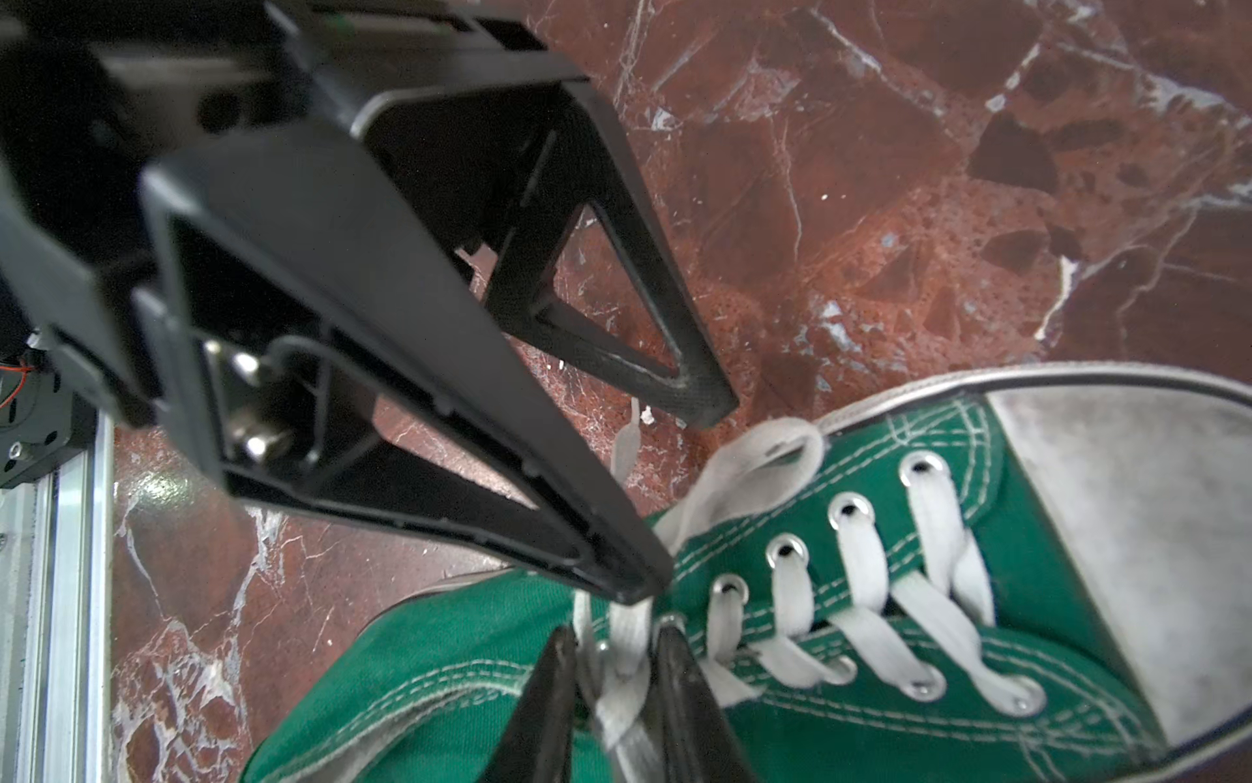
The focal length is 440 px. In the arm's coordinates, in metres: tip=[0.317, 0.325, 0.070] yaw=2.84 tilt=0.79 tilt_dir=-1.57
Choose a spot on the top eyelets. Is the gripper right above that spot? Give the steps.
Top eyelets: pixel (726, 584)
Where the gripper would land: (605, 647)
Gap right in the image ≈ 0.025 m
Gap up in the image ≈ 0.010 m
Image right, in the arm's axes = (cos(yaw), sin(yaw)) = (cos(2.84), sin(2.84)) = (-0.955, 0.297)
Image up, in the arm's axes = (-sin(yaw), cos(yaw)) = (-0.297, -0.955)
Move = gap right × image right + gap up × image up = 0.025 × (-0.955, 0.297) + 0.010 × (-0.297, -0.955) = (-0.027, -0.002) m
New position = tip + move = (0.317, 0.325) + (-0.027, -0.002) = (0.290, 0.323) m
Distance to move = √((-0.027)² + (-0.002)²) = 0.027 m
Lined up (within 0.02 m)? 0.027 ≥ 0.02, so no
